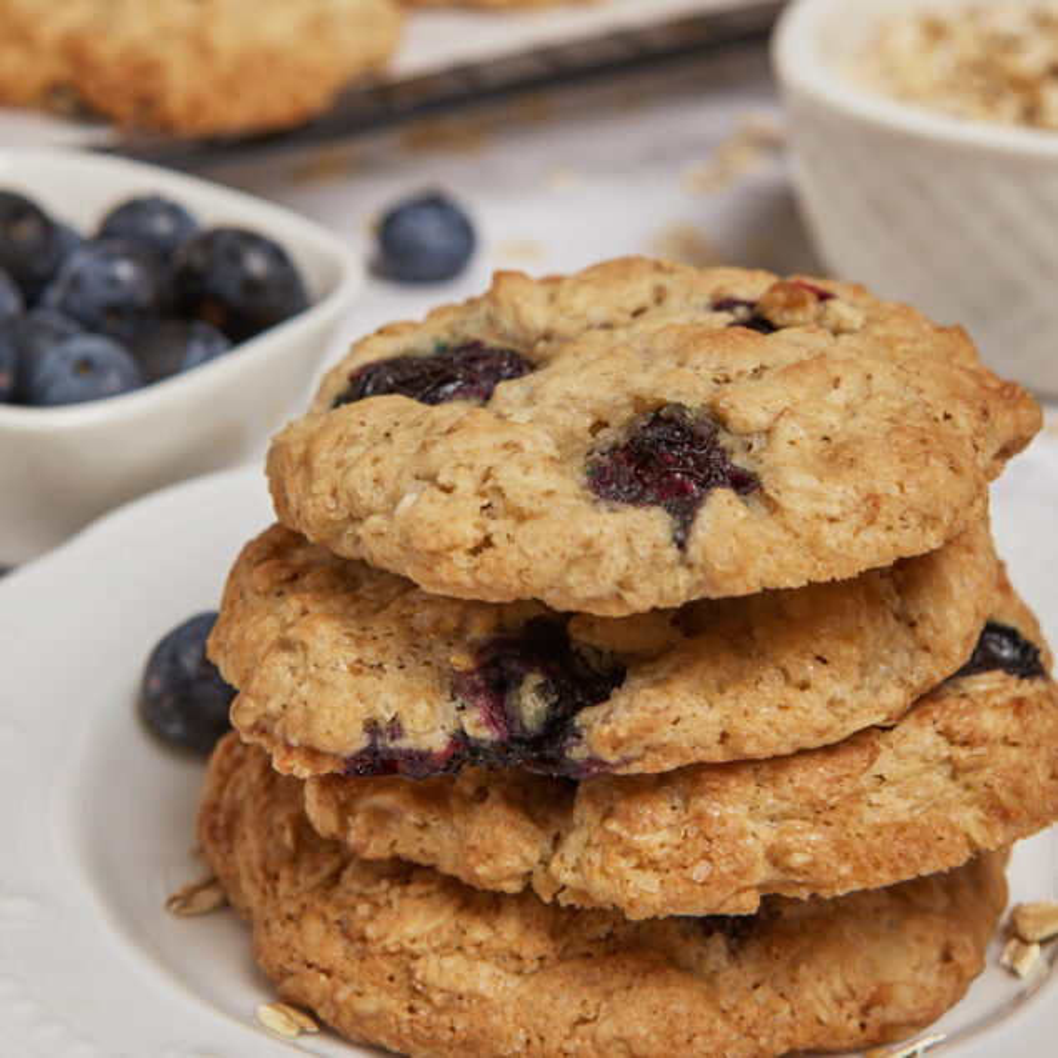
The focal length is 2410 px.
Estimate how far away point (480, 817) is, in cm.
21.0
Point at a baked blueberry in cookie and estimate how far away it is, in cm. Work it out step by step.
Location: (509, 710)
Edges: (349, 773), (615, 660)
Size in pixels = √((615 - 349)² + (773 - 660)²) = 289 px
True size ≈ 2.5 cm
Distance = focal length · true size / size in pixels = 2410 · 2.5 / 289 = 20.8 cm
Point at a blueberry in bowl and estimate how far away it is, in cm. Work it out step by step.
Location: (237, 282)
Edges: (174, 262), (307, 304)
Size in pixels = √((307 - 174)² + (304 - 262)²) = 139 px
True size ≈ 1.8 cm
Distance = focal length · true size / size in pixels = 2410 · 1.8 / 139 = 31.2 cm
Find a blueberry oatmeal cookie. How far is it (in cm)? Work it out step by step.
Location: (577, 670)
Edges: (224, 670), (970, 650)
Size in pixels = √((970 - 224)² + (670 - 650)²) = 746 px
True size ≈ 6.5 cm
Distance = focal length · true size / size in pixels = 2410 · 6.5 / 746 = 21.0 cm
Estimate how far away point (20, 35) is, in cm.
38.2
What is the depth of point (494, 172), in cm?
43.2
